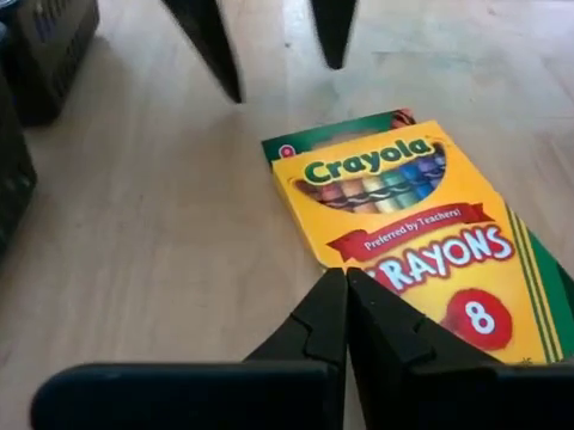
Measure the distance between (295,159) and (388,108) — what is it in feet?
0.201

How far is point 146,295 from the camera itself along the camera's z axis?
122 millimetres

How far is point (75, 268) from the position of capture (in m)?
0.127

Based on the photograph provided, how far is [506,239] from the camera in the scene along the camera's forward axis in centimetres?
12.4

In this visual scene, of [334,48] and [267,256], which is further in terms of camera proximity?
[334,48]

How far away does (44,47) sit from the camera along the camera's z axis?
15.0 centimetres

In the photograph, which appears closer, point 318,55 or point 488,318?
point 488,318

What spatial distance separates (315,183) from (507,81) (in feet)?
0.438

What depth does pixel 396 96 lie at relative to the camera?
0.613 feet

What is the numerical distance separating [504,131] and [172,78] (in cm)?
16.0

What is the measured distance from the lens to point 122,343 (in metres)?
0.112

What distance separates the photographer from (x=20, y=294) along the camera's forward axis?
0.122 meters

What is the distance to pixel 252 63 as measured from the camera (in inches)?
7.96

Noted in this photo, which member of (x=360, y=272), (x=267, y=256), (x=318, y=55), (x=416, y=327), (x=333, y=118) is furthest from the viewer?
(x=318, y=55)

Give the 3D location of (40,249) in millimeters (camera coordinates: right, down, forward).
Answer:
(-82, 11, 132)

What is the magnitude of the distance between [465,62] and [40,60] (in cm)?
20.1

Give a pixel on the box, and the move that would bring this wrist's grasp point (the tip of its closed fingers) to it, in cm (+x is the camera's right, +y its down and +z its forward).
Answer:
(423,227), offset (3.0, -1.5, 1.8)

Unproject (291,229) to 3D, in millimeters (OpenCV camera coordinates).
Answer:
(2, 5, 136)
